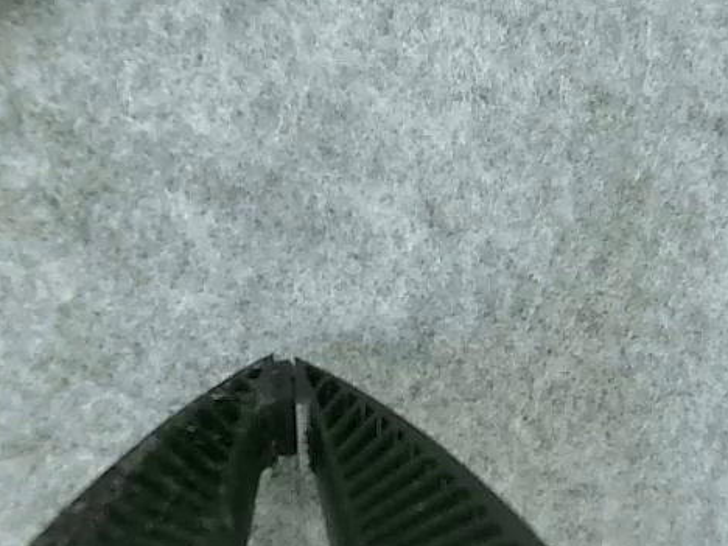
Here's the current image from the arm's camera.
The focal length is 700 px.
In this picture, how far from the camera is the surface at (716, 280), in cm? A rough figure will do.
18 cm or so.
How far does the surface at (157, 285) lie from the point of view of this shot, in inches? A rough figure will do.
Close to 6 in.
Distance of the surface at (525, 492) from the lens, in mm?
I'd estimate 165 mm.
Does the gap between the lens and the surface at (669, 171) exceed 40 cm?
Nope
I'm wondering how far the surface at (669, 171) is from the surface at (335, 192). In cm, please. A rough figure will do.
Just about 8 cm.
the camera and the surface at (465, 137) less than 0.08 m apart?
Nope
